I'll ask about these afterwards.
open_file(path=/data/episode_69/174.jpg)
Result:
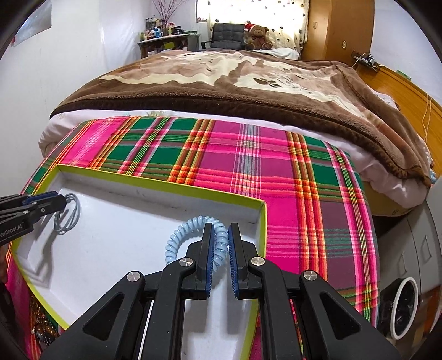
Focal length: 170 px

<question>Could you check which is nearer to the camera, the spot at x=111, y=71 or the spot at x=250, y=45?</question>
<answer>spot at x=111, y=71</answer>
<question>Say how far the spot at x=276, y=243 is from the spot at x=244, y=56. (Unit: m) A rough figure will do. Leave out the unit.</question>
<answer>1.38</answer>
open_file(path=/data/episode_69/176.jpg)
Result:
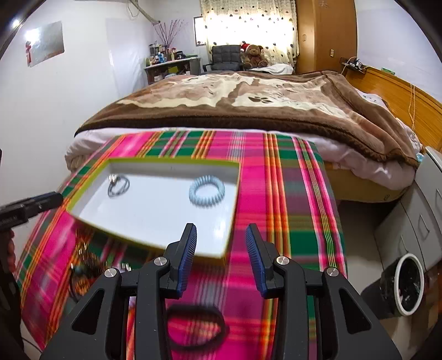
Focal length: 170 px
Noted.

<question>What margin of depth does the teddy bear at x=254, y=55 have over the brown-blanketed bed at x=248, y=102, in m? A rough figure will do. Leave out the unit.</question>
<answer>1.07</answer>
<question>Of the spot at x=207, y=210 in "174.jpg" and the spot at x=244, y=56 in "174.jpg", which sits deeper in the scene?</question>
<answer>spot at x=244, y=56 in "174.jpg"</answer>
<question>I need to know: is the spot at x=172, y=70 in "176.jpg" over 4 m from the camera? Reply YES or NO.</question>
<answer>NO</answer>
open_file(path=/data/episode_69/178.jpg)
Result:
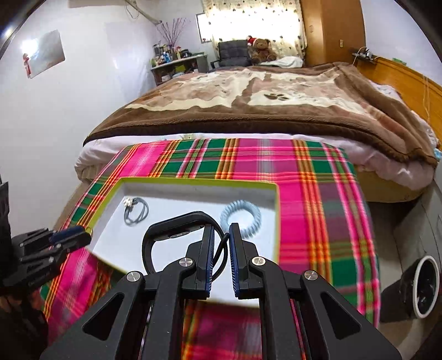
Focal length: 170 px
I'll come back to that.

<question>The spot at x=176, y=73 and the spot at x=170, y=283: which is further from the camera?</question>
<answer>spot at x=176, y=73</answer>
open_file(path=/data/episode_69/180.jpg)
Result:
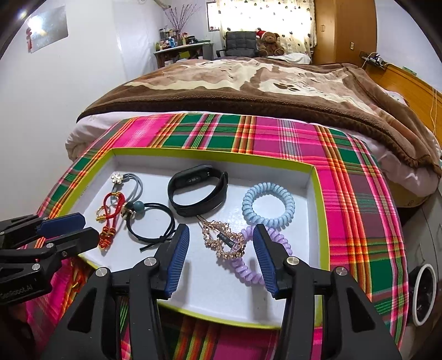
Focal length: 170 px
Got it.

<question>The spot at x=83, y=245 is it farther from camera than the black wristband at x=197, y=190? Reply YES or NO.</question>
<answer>NO</answer>
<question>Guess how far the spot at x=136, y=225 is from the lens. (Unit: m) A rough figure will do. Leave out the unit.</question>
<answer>0.16</answer>
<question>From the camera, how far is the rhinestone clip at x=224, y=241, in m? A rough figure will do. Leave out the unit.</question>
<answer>0.13</answer>
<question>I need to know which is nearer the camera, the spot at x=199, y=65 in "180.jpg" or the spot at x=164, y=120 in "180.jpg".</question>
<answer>spot at x=164, y=120 in "180.jpg"</answer>
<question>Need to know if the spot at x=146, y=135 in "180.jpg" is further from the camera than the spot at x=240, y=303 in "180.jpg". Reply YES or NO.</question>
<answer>YES</answer>
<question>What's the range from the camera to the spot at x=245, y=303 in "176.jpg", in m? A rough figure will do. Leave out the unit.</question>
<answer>0.14</answer>
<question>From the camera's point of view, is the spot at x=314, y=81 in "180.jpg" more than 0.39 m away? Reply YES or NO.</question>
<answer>YES</answer>
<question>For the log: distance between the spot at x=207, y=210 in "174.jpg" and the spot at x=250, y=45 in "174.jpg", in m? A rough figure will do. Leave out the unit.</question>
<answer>2.32</answer>
